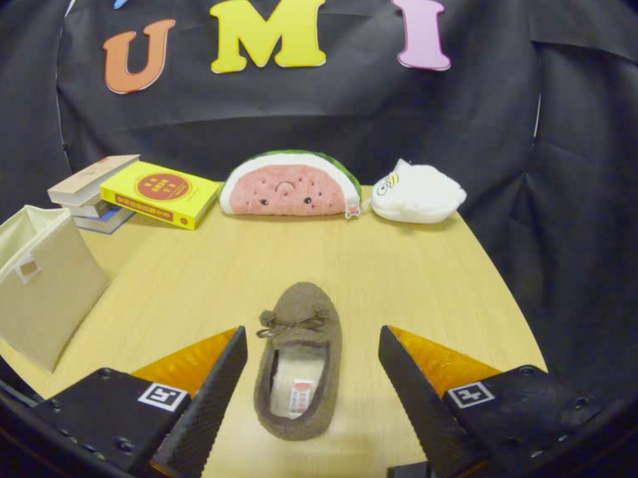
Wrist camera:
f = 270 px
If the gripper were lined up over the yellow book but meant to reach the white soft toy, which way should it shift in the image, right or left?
right
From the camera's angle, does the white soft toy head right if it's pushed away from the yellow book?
yes
